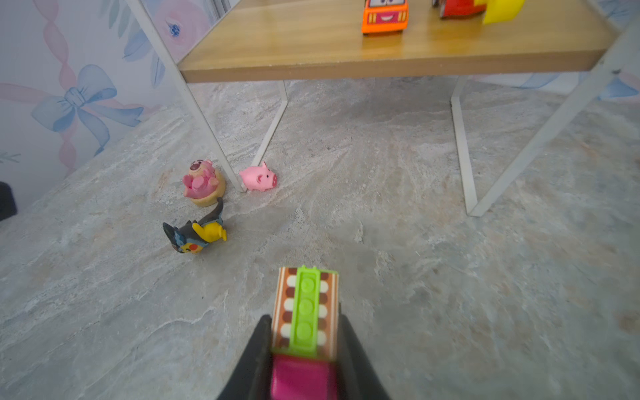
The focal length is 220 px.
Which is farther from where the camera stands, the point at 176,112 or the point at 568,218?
the point at 176,112

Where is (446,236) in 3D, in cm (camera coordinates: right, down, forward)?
(15.3, 3.7, 23.7)

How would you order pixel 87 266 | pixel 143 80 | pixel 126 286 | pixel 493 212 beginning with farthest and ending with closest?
1. pixel 143 80
2. pixel 87 266
3. pixel 126 286
4. pixel 493 212

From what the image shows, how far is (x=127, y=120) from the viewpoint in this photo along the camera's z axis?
515 mm

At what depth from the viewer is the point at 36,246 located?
13.15 inches

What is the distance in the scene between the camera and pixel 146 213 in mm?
332

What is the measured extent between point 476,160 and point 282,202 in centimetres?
25.3

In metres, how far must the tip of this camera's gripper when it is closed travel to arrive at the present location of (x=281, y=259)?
0.163

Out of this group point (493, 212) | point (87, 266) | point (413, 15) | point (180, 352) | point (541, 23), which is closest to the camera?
point (541, 23)

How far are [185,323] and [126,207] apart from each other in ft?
0.711

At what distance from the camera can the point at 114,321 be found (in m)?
0.249

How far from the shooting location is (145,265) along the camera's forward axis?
28.2 cm

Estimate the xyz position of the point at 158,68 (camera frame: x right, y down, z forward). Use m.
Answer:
(-0.340, -0.291, 0.530)

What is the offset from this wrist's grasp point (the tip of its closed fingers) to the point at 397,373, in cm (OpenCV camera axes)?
(7.9, 8.3, 8.9)

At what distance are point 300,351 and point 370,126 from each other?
13.03 inches

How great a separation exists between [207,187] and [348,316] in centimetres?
22.8

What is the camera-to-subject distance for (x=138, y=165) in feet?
1.312

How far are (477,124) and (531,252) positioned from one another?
0.180m

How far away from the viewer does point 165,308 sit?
0.247 m

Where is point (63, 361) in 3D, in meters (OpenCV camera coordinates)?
(-0.251, 0.160, 0.234)

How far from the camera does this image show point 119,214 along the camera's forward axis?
34.1 cm

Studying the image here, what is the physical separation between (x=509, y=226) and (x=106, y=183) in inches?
22.63

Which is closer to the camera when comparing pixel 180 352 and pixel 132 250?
pixel 180 352

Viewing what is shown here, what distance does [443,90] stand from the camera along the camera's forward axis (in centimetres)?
36.5

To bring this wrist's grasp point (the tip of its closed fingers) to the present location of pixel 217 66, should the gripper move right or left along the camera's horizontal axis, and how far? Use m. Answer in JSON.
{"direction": "left", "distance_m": 0.068}

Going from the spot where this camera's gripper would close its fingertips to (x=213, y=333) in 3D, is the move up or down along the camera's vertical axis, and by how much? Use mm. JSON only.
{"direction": "down", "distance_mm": 75}

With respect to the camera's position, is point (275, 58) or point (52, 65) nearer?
point (275, 58)
